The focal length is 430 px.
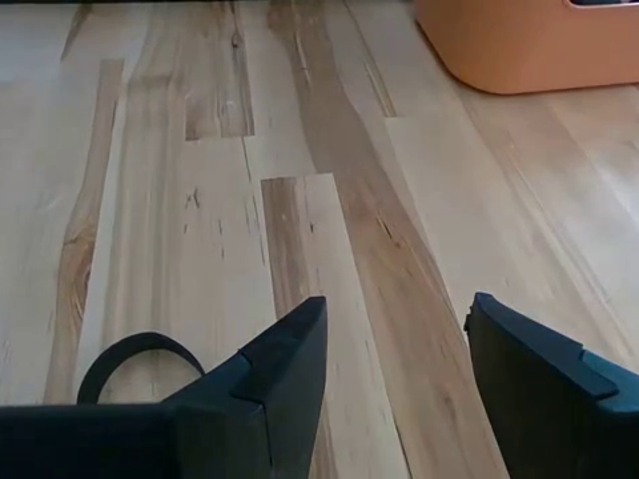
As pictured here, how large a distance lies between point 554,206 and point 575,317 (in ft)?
0.249

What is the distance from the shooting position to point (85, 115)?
0.969 ft

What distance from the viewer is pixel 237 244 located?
23.7 centimetres

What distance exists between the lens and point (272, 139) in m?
0.285

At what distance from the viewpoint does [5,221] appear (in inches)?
9.59

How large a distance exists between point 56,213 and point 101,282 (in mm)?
56

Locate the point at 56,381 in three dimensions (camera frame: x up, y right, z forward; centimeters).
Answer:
(-6.0, -11.1, 19.4)

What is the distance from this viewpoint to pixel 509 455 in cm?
7.9

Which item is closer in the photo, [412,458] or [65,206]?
[412,458]

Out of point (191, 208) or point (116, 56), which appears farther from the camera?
point (116, 56)

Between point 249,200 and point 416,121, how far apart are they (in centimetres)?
13.1

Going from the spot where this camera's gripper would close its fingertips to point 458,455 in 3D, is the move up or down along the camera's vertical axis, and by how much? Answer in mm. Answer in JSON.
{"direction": "down", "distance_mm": 71}

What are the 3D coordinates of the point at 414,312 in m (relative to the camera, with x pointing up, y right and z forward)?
(-0.036, 0.048, 0.213)

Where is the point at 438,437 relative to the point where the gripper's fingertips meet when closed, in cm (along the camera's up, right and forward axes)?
(-6.5, 2.9, 7.1)

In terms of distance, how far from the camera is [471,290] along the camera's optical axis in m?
0.220

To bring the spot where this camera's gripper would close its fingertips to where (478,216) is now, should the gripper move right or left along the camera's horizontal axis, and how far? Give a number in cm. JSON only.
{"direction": "right", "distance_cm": 7.4}

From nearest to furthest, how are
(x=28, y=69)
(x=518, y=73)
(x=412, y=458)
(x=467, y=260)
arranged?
(x=412, y=458), (x=467, y=260), (x=518, y=73), (x=28, y=69)

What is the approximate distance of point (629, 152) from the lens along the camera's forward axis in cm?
28.5

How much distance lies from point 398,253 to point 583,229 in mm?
116

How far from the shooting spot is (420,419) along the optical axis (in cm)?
18.3

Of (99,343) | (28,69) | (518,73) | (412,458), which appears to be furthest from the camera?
(28,69)

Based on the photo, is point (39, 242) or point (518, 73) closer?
point (39, 242)

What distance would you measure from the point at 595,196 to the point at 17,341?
0.324 m

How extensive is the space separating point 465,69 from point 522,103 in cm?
5.1

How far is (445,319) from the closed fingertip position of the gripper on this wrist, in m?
0.113

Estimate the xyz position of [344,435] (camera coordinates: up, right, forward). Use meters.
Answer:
(-0.082, 0.011, 0.180)

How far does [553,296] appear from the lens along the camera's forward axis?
0.218m
